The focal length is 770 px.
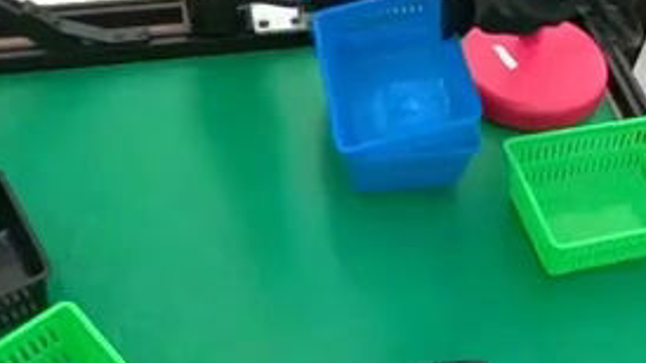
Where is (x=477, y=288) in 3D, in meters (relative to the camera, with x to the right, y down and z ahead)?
(0.120, 0.084, 0.582)

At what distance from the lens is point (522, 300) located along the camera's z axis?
573mm

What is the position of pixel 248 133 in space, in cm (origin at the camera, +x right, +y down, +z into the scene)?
(-6.4, -4.0, 69.5)

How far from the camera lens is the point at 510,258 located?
0.601m

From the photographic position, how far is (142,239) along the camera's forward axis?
0.616 metres

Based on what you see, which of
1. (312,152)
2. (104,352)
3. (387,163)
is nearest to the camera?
(104,352)

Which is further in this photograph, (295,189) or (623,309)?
(295,189)

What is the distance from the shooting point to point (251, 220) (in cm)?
62.9

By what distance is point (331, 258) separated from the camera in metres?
0.603

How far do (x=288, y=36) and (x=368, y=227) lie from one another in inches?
9.30

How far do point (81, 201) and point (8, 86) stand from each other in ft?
0.536

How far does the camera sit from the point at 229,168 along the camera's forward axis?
2.187ft

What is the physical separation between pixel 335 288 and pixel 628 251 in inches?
9.01

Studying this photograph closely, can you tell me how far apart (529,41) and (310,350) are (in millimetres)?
377

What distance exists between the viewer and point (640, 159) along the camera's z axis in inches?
25.27

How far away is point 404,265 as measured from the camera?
0.597 meters

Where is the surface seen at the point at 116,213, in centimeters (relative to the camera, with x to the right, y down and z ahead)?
(-16.5, 2.8, 63.3)

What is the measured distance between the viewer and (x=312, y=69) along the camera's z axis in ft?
2.461

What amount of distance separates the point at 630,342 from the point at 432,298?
0.153 metres

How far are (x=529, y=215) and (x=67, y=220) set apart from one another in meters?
0.366

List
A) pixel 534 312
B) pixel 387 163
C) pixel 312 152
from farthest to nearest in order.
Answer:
pixel 312 152, pixel 387 163, pixel 534 312

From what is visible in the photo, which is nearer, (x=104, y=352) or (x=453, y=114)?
(x=104, y=352)

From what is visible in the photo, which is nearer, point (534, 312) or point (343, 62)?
point (534, 312)
